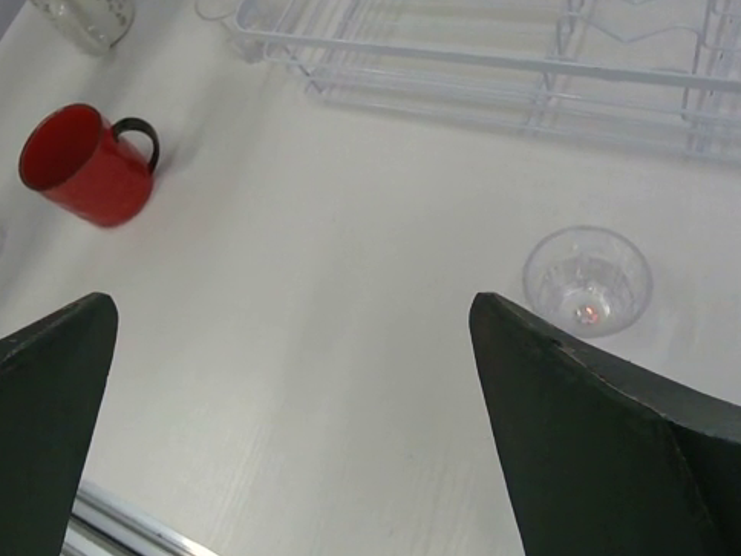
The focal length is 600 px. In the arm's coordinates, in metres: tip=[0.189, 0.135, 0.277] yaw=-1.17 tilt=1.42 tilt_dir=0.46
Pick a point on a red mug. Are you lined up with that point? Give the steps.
Red mug: pixel (103, 161)
Where the gripper would land, going straight down: (460, 461)
Gap right in the picture ≈ -0.257 m
Gap up in the picture ≈ 0.242 m
Picture right, in the arm's axes = (cos(yaw), sin(yaw)) = (cos(-1.17), sin(-1.17)) = (0.390, -0.921)
Picture up, in the arm's axes = (-sin(yaw), cos(yaw)) = (0.921, 0.390)
Move = gap right × picture right + gap up × picture up = -0.257 × (0.390, -0.921) + 0.242 × (0.921, 0.390) = (0.123, 0.331) m
Goal = tip + move = (0.189, 0.135) + (0.123, 0.331) = (0.312, 0.466) m
Length of the move = √(0.123² + 0.331²) = 0.353 m
Lined up (within 0.02 m)? 0.353 ≥ 0.02, so no
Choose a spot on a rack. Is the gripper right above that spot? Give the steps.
Rack: pixel (640, 28)
Where the gripper would land, going straight down: (460, 461)
Gap right in the picture ≈ 0.176 m
Gap up in the picture ≈ 0.295 m
Picture right, in the arm's axes = (cos(yaw), sin(yaw)) = (cos(-1.17), sin(-1.17)) = (0.390, -0.921)
Picture up, in the arm's axes = (-sin(yaw), cos(yaw)) = (0.921, 0.390)
Move = gap right × picture right + gap up × picture up = 0.176 × (0.390, -0.921) + 0.295 × (0.921, 0.390) = (0.340, -0.047) m
Goal = tip + move = (0.189, 0.135) + (0.340, -0.047) = (0.529, 0.088) m
Length of the move = √(0.340² + (-0.047)²) = 0.343 m
Lined up (within 0.02 m)? 0.343 ≥ 0.02, so no
